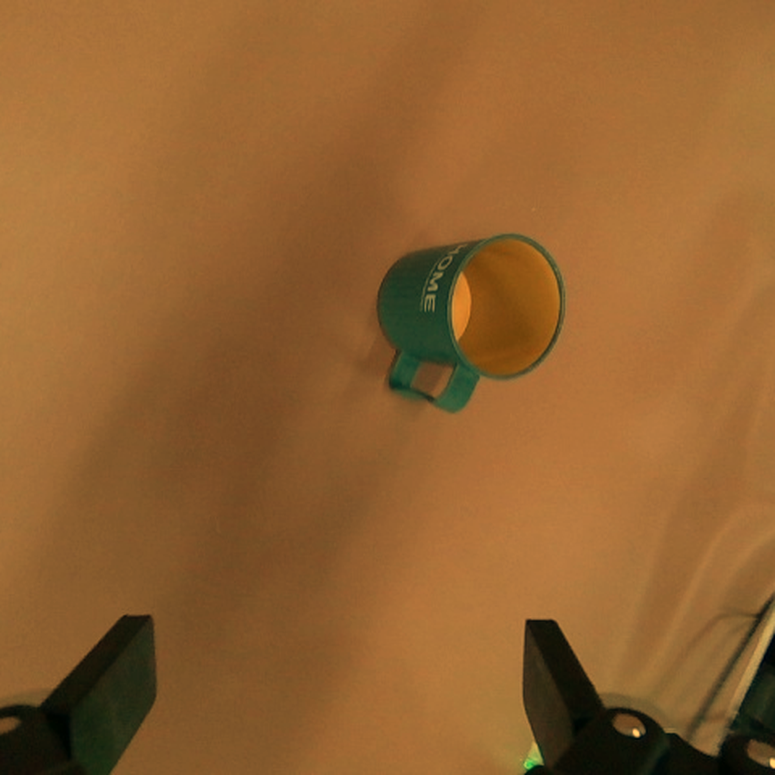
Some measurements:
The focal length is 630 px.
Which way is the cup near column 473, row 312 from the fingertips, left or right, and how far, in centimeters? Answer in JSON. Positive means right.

{"right_cm": 7.3}

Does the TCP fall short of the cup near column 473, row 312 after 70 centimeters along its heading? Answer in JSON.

{"answer": false}

